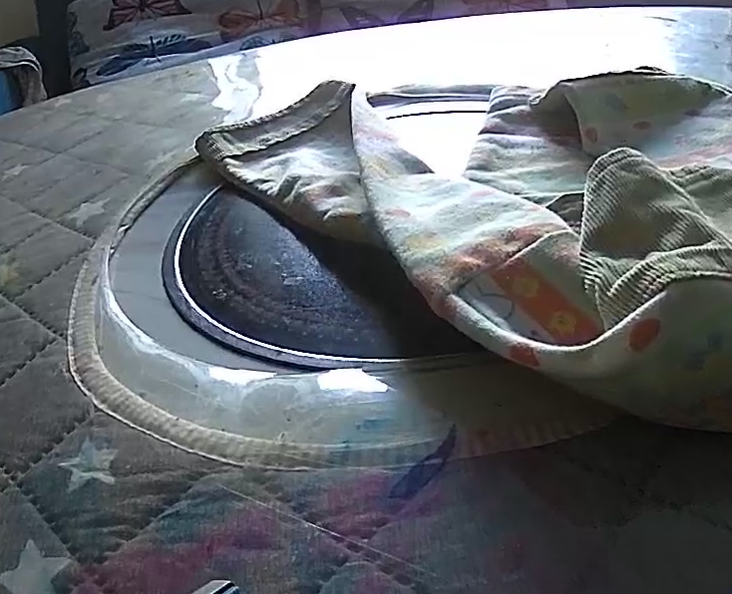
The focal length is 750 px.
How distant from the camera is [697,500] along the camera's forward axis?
17.1 centimetres

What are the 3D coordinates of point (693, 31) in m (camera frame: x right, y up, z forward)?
(0.259, 0.230, 0.546)

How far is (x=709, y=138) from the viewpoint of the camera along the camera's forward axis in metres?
0.34

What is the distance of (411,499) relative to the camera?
0.19 m

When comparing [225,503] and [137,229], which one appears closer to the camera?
[225,503]

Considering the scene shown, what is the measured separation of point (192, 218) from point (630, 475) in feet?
0.82

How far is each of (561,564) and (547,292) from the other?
0.08 meters

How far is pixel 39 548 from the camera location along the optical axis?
0.19 meters

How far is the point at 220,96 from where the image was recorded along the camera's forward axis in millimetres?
514

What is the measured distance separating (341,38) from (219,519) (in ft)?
1.65

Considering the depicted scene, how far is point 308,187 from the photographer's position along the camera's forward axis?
33.4 centimetres

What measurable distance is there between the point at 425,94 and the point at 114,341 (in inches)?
10.39

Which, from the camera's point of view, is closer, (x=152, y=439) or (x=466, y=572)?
(x=466, y=572)

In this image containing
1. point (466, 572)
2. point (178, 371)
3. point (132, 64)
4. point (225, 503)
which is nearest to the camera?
point (466, 572)

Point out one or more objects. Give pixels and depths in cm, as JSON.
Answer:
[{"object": "glossy table", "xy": [501, 38], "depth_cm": 55.2}]

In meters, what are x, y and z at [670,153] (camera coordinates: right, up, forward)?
(0.145, 0.074, 0.336)

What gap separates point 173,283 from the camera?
31.0 centimetres

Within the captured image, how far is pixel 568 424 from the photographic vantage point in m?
0.20
